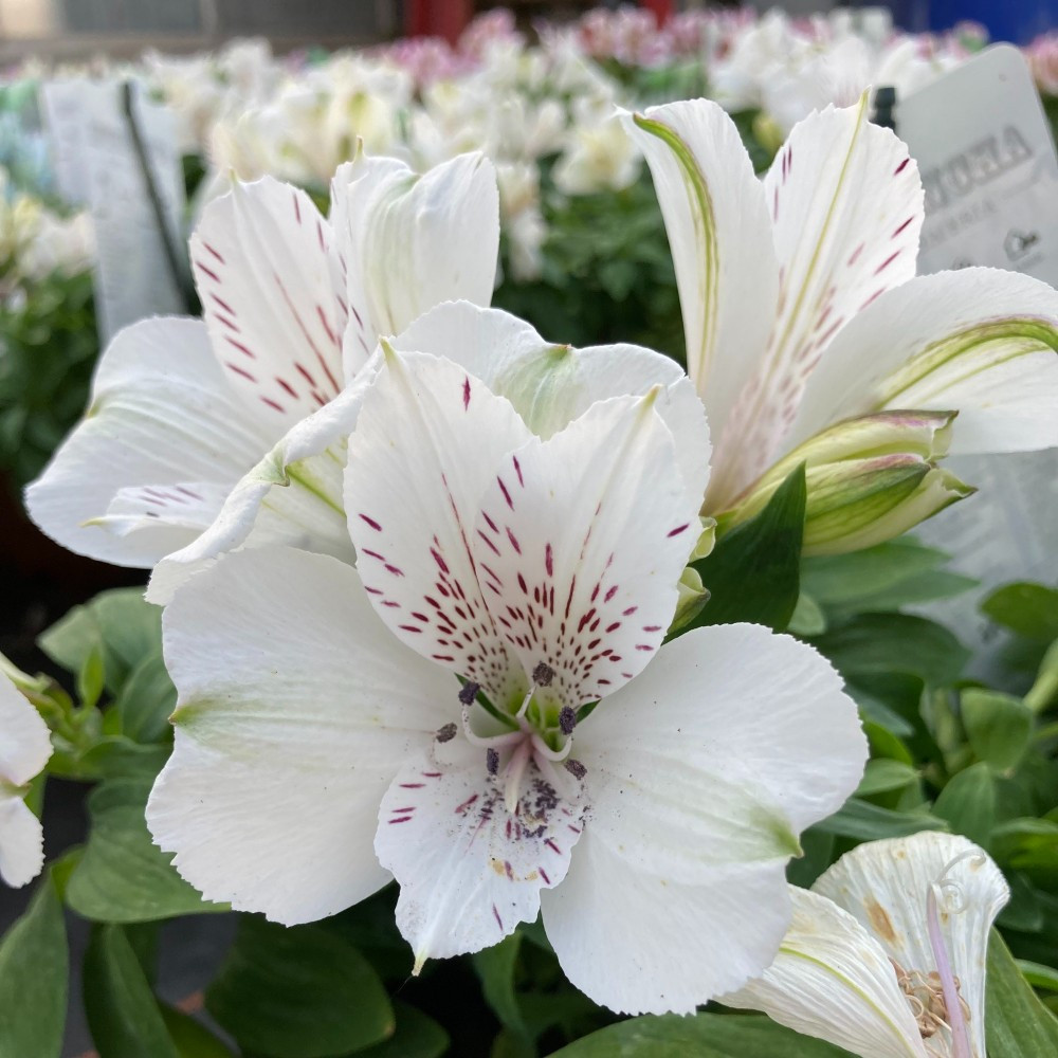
**Question:** Give the true size of the white petal with maroon streaks located at (822,267) along its longest axis. (in centimeters) Leave out the unit.
**Answer:** 5.0

